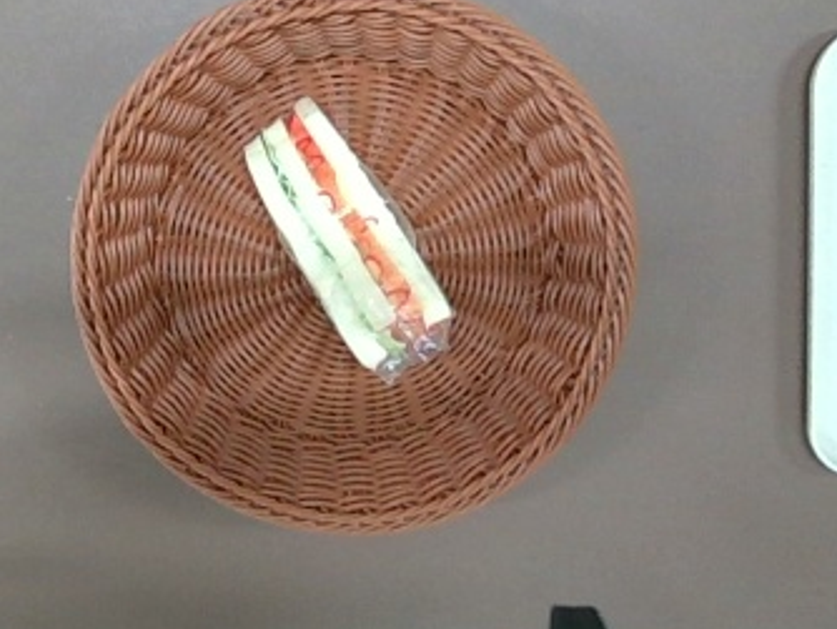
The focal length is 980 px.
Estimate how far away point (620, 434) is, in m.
0.58
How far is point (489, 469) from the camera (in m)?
0.54
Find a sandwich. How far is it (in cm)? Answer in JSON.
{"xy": [352, 236], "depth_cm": 45.7}
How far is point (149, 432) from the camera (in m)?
0.52
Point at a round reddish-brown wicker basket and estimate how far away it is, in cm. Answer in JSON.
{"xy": [171, 369], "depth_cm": 54.6}
